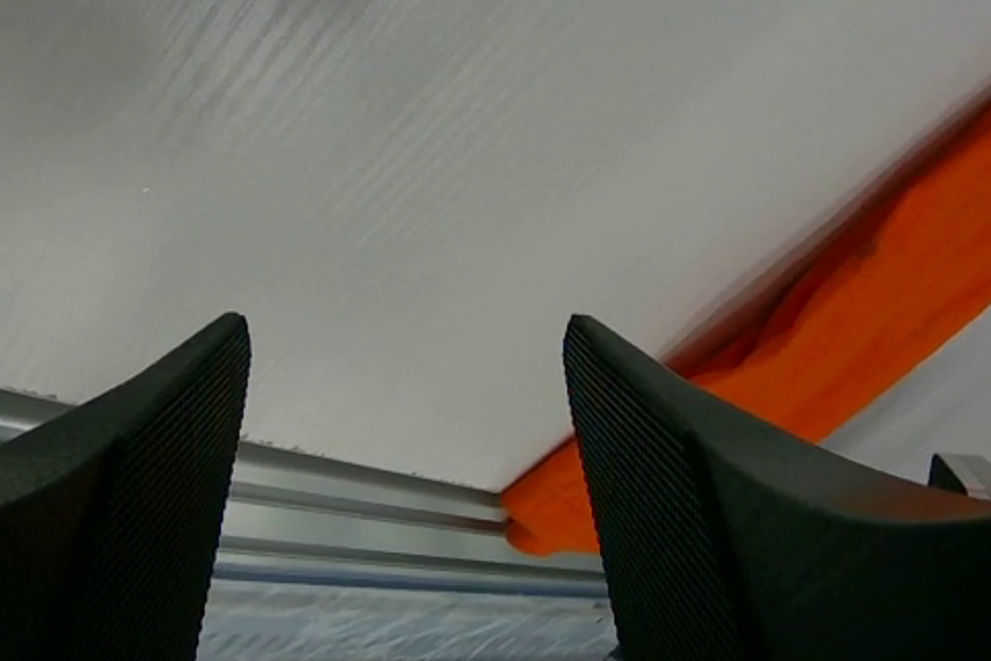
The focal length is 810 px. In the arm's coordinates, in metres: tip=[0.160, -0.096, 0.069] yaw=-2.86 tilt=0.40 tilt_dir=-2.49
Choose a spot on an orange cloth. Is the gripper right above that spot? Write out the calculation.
Orange cloth: at (940, 244)
Going straight down, the gripper lands at: (311, 145)
Gap right in the picture ~ 0.235 m
Gap up in the picture ~ -0.095 m
Picture right, in the arm's axes = (cos(yaw), sin(yaw)) = (cos(-2.86), sin(-2.86)) = (-0.961, -0.278)
Picture up, in the arm's axes = (-sin(yaw), cos(yaw)) = (0.278, -0.961)
Move = gap right * picture right + gap up * picture up = 0.235 * (-0.961, -0.278) + (-0.095) * (0.278, -0.961) = (-0.252, 0.026) m
New position = tip + move = (0.160, -0.096) + (-0.252, 0.026) = (-0.092, -0.070) m
Distance to move = sqrt((-0.252)**2 + 0.026**2) = 0.253 m
Lined up (within 0.02 m)? 0.253 >= 0.02, so no
